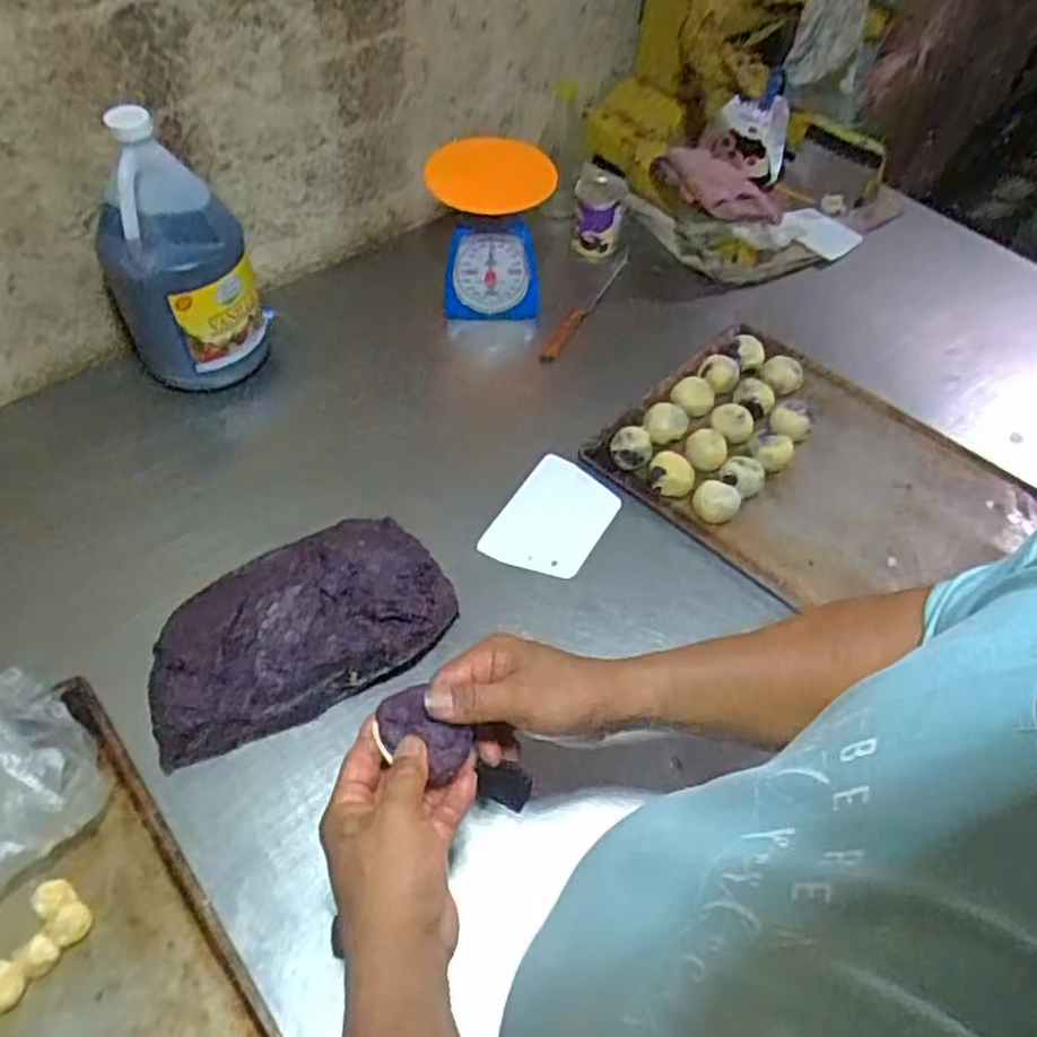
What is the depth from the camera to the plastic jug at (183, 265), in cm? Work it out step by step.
Edges: (118, 104), (219, 390)
Actual size across the view ≈ 33.1 cm
Apparent size = √((219 - 118)² + (390 - 104)²) = 303 px
Focal length ≈ 780 px
Distance = focal length · actual size / apparent size = 780 · 33.1 / 303 = 85.2 cm
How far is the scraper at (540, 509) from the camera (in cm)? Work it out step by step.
Edges: (576, 464), (503, 564)
Actual size across the view ≈ 13.3 cm
Apparent size = √((576 - 503)² + (564 - 464)²) = 124 px
Distance = focal length · actual size / apparent size = 780 · 13.3 / 124 = 83.7 cm
